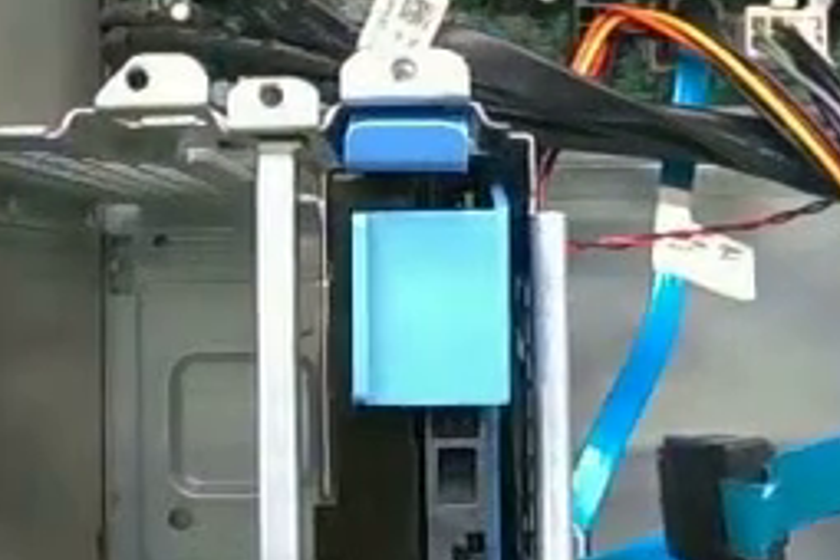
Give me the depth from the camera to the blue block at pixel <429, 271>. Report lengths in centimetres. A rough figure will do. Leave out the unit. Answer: 18
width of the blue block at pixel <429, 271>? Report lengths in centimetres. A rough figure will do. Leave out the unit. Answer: 2
